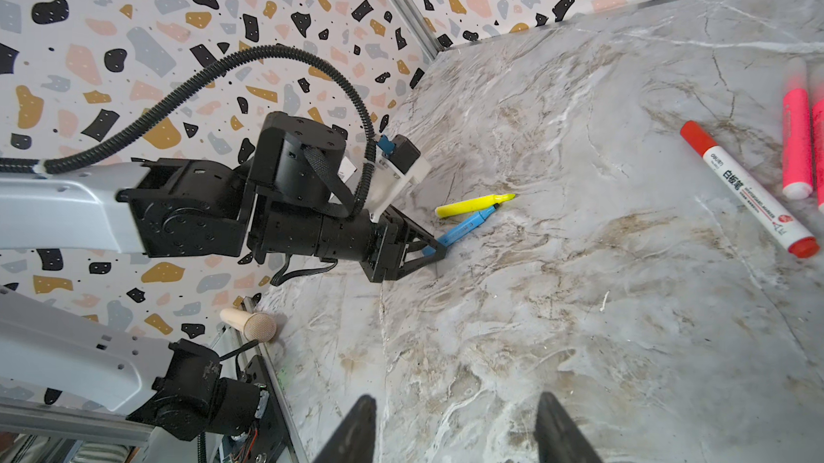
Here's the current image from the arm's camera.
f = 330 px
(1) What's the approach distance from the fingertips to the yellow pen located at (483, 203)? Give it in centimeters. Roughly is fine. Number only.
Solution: 33
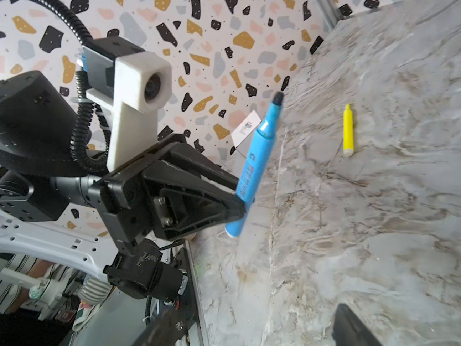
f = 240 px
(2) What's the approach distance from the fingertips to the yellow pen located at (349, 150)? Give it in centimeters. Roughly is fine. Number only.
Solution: 30
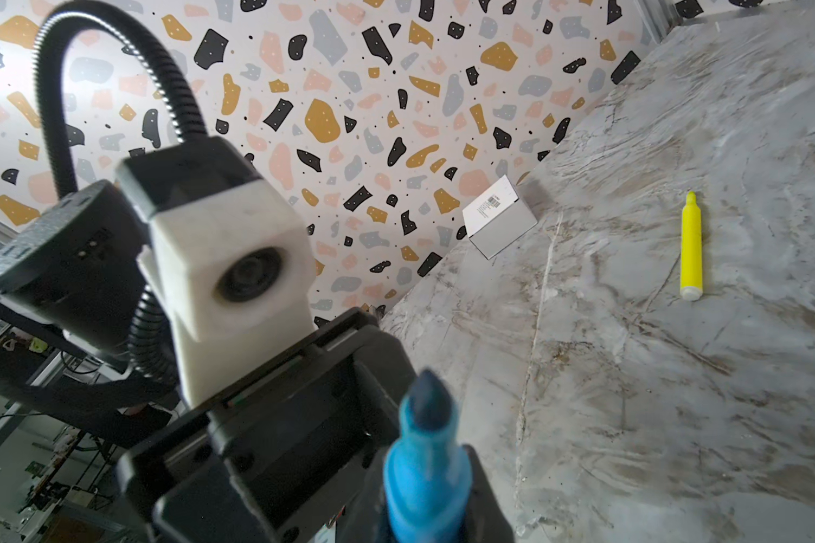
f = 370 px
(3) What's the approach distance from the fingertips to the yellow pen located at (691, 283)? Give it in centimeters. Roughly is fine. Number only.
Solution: 21
